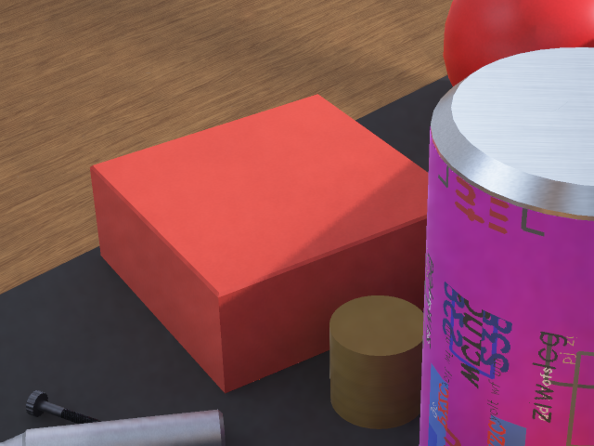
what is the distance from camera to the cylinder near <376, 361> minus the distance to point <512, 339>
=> Around 0.093m.
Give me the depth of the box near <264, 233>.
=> Around 0.390m.
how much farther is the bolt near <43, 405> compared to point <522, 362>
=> Around 0.109m.
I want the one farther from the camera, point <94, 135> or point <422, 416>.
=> Point <94, 135>.
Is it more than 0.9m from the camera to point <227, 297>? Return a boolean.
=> False
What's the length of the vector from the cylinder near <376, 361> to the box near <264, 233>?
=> Around 0.056m.
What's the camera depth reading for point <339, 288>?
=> Around 0.390m.
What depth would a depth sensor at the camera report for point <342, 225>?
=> Around 0.393m.
